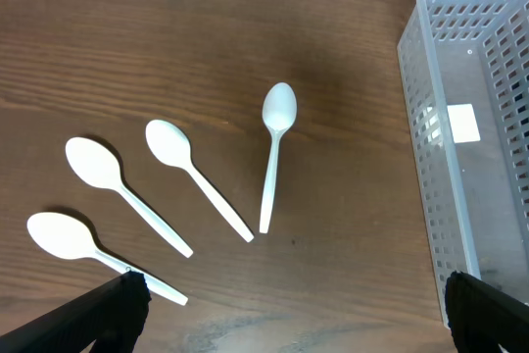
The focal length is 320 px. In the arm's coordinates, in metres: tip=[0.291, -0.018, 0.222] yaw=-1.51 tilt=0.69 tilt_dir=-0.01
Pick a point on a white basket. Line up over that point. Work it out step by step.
White basket: pixel (511, 185)
Going straight down, the gripper lands at: (276, 263)
Gap right in the picture ≈ 0.251 m
Gap up in the picture ≈ 0.084 m
Picture right, in the arm's axes = (cos(yaw), sin(yaw)) = (cos(-1.51), sin(-1.51)) = (0.061, -0.998)
Picture up, in the arm's axes = (-sin(yaw), cos(yaw)) = (0.998, 0.061)
Move = gap right * picture right + gap up * picture up = 0.251 * (0.061, -0.998) + 0.084 * (0.998, 0.061) = (0.099, -0.245) m
Target = tip + move = (0.291, -0.018) + (0.099, -0.245) = (0.390, -0.263) m
Distance to move = sqrt(0.099^2 + (-0.245)^2) = 0.264 m
Already lined up (within 0.02 m)? 0.264 >= 0.02, so no
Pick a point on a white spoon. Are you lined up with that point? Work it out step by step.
White spoon: pixel (93, 162)
Going straight down, the gripper lands at: (276, 263)
Gap right in the picture ≈ -0.190 m
Gap up in the picture ≈ 0.098 m
Picture right, in the arm's axes = (cos(yaw), sin(yaw)) = (cos(-1.51), sin(-1.51)) = (0.061, -0.998)
Picture up, in the arm's axes = (-sin(yaw), cos(yaw)) = (0.998, 0.061)
Move = gap right * picture right + gap up * picture up = -0.190 * (0.061, -0.998) + 0.098 * (0.998, 0.061) = (0.086, 0.196) m
Target = tip + move = (0.291, -0.018) + (0.086, 0.196) = (0.377, 0.178) m
Distance to move = sqrt(0.086^2 + 0.196^2) = 0.214 m
Lined up (within 0.02 m)? 0.214 >= 0.02, so no
